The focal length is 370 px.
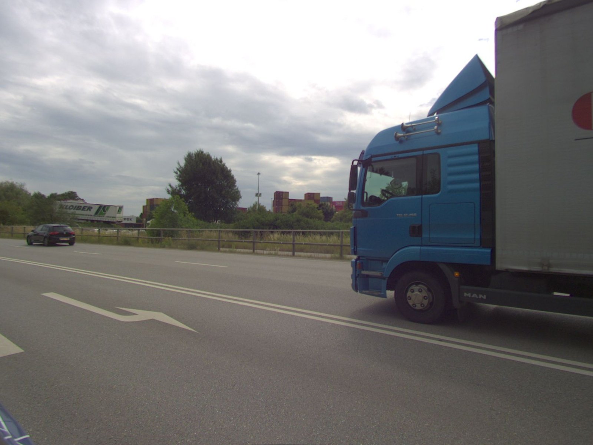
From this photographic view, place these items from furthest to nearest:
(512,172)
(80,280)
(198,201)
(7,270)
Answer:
1. (198,201)
2. (7,270)
3. (80,280)
4. (512,172)

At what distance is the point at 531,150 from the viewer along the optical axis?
181 inches

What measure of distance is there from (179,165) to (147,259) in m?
44.2

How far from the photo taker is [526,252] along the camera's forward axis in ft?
15.0

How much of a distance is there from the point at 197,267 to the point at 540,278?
1008cm

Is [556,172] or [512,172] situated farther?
[512,172]

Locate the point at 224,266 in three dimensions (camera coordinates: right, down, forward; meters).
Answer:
(-2.52, 1.48, 12.82)

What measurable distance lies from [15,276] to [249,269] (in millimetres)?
6752

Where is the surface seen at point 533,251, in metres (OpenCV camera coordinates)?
(2.82, 0.33, 4.52)

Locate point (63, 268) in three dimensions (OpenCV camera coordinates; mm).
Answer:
(-7885, 1515, 12245)

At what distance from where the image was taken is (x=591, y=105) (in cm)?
431

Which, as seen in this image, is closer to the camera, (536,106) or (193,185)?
(536,106)

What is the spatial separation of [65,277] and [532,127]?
11087 mm

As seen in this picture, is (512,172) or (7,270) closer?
(512,172)

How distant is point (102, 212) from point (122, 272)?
7047 centimetres

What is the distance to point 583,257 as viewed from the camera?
4.22 metres

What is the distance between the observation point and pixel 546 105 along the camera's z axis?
4554 mm

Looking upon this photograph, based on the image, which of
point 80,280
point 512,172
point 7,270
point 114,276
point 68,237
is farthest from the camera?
point 68,237

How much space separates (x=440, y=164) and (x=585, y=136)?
1532mm

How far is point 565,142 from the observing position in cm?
441

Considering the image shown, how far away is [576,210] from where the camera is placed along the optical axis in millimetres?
4316

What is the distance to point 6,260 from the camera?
50.5ft

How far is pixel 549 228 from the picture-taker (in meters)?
4.48
